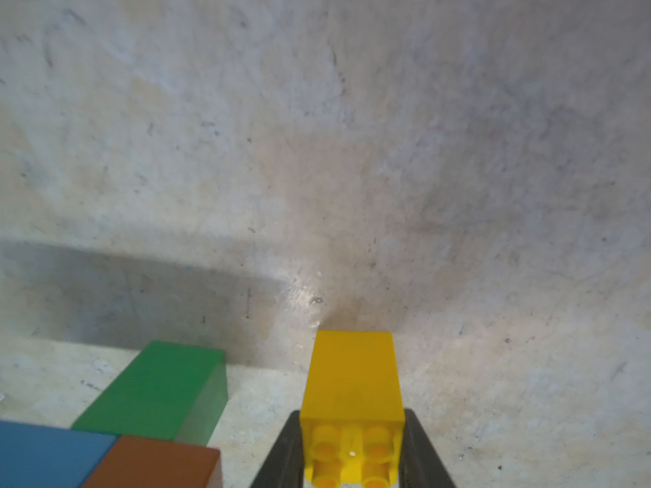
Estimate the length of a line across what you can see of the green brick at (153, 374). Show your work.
Actual span ≈ 3.8 cm
Opposite edges: (146, 436), (158, 341)
Span in the image = sqrt((158 - 146)^2 + (436 - 341)^2) = 96 px
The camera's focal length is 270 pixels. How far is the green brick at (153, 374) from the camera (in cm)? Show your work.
Depth = focal length * actual span / span in the image = 270 * 3.8 / 96 = 10.7 cm
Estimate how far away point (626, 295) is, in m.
0.106
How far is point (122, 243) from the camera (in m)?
0.101
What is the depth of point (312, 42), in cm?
7.5
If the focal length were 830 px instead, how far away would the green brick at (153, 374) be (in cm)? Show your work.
Depth = focal length * actual span / span in the image = 830 * 3.8 / 96 = 32.9 cm
